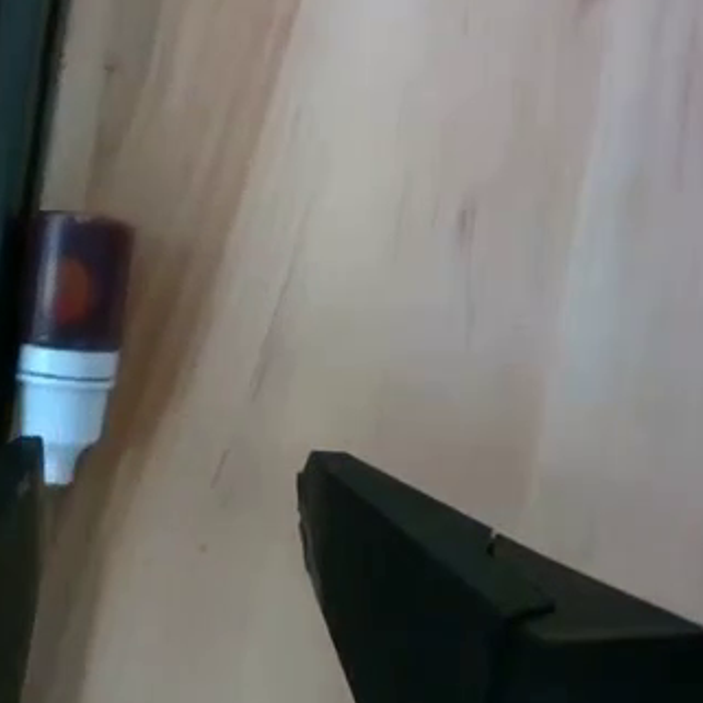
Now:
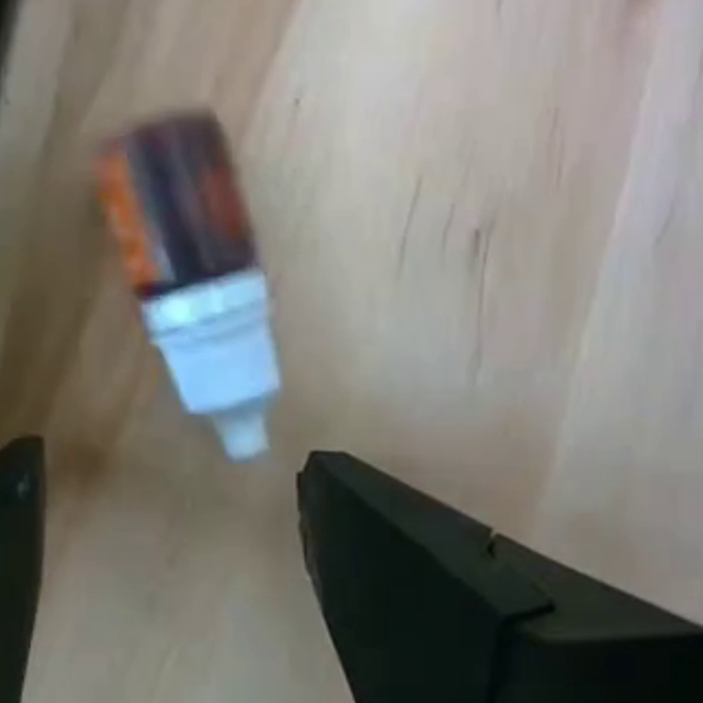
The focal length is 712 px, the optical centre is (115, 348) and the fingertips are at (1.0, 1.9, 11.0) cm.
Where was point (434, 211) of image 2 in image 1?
[423, 198]
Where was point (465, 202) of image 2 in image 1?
[451, 188]
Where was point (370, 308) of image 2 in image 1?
[373, 287]
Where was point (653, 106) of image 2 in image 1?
[613, 86]
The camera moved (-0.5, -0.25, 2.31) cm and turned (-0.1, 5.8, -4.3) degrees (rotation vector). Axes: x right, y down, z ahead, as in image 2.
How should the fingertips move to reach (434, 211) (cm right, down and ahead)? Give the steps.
Same point in image 1: (423, 198)
Lens distortion: small
With the camera's turn undone = (423, 198) rotated by (0.1, -5.8, 4.3) degrees = (351, 222)
Parallax in x = 351 - 434 = -83 px
Pixels from centre = 351 - 115 = 236 px
Depth = (focal length * move right - pixels from centre * move ahead) / parallax = (712 * (-0.5) - 236 * 2.31) / (-83) = (-356 - 545.16) / (-83) = -901.16 / (-83) = 10.9 cm
Right of the camera = (x - centre x) * depth / focal length = (434 - 115) * 10.9 / 712 = 4.9 cm
Down from the camera = (y - centre y) * depth / focal length = (211 - 348) * 10.9 / 712 = -2.1 cm
Offset = (right, down, depth) - fingertips = (4.9, -2.1, 10.9) - (1.0, 1.9, 11.0) = (3.9, -4.0, -0.1) cm
Between the fingers? no
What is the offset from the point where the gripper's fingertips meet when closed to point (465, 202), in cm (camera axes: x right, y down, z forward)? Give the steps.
Same point in image 1: (451, 188)
Lens distortion: small
With the camera's turn undone = (451, 188) rotated by (0.1, -5.8, 4.3) degrees = (377, 215)
Parallax in x = 377 - 465 = -88 px
Pixels from centre = 377 - 115 = 262 px
Depth = (focal length * move right - pixels from centre * move ahead) / parallax = (712 * (-0.5) - 262 * 2.31) / (-88) = (-356 - 605.22) / (-88) = -961.22 / (-88) = 10.9 cm
Right of the camera = (x - centre x) * depth / focal length = (465 - 115) * 10.9 / 712 = 5.4 cm
Down from the camera = (y - centre y) * depth / focal length = (202 - 348) * 10.9 / 712 = -2.2 cm
Offset = (right, down, depth) - fingertips = (5.4, -2.2, 10.9) - (1.0, 1.9, 11.0) = (4.4, -4.1, -0.1) cm
Between the fingers? no
